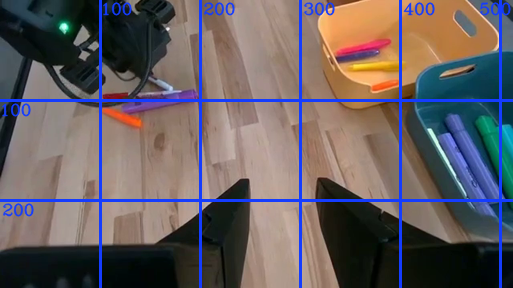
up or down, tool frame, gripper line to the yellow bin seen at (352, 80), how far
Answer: up 1.7 cm
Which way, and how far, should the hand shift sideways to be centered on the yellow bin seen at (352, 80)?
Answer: right 10.1 cm
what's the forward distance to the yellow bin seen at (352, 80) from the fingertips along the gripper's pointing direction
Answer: approximately 22.6 cm
